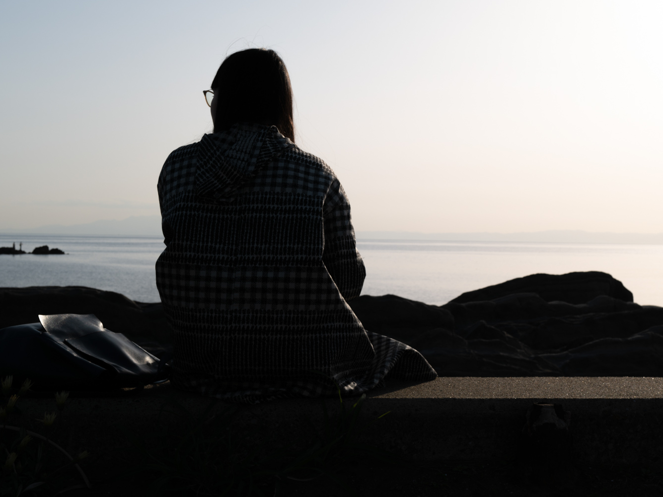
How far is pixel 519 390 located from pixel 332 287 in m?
0.96

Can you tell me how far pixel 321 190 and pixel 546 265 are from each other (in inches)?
1592

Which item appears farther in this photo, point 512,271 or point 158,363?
point 512,271

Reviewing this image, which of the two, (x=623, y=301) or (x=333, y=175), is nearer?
(x=333, y=175)

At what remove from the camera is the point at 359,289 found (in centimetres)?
265

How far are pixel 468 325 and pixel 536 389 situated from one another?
6.02 meters

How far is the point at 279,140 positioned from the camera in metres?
2.46

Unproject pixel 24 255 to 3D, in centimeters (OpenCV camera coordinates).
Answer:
(-1894, 40, 3969)

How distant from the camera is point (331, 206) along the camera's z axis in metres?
2.47

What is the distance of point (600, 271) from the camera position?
1337 cm

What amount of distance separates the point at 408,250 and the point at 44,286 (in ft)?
211

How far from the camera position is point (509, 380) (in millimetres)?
2942

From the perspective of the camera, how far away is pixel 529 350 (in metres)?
7.07

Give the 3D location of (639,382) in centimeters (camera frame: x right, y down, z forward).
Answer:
(143, 62, 285)

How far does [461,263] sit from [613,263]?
15208mm

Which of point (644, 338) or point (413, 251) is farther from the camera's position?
point (413, 251)

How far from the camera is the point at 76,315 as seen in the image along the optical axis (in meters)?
2.58

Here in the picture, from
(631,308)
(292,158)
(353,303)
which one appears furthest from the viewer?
(631,308)

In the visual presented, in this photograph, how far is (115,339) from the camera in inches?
102

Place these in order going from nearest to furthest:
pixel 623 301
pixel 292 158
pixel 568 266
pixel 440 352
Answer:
pixel 292 158 → pixel 440 352 → pixel 623 301 → pixel 568 266

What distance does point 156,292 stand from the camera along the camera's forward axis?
18.9 meters

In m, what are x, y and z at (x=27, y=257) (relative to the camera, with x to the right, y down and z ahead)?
(-17.69, 0.50, 37.49)

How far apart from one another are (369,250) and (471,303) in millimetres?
60635
